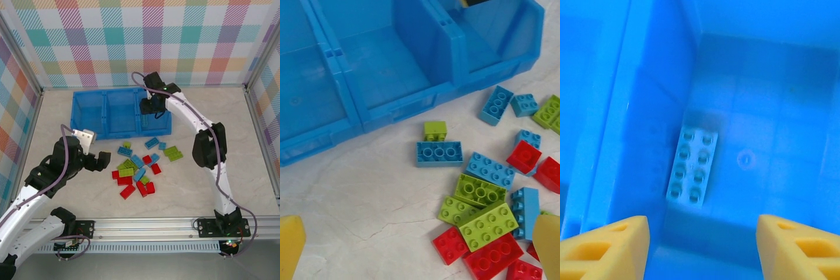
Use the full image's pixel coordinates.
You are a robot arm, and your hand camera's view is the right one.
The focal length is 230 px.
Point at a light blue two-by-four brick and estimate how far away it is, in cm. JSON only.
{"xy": [693, 168], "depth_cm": 19.0}
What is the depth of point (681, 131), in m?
0.191
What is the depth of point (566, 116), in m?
0.229
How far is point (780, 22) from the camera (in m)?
0.181
